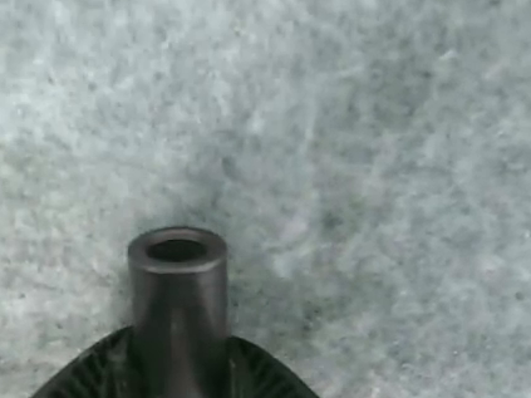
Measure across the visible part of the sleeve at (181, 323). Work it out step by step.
Physical size ≈ 1.8 cm
Edges: (133, 326), (227, 322)
Size in pixels = √((227 - 133)² + (326 - 322)²) = 94 px
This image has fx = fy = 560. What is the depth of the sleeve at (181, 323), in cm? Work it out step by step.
Distance = focal length × physical size / size in pixels = 560 × 1.8 / 94 = 10.7 cm
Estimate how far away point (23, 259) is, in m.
0.12
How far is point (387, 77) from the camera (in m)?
0.11
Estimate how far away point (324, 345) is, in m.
0.12
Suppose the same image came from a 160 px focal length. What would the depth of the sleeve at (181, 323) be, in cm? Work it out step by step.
Distance = focal length × physical size / size in pixels = 160 × 1.8 / 94 = 3.1 cm
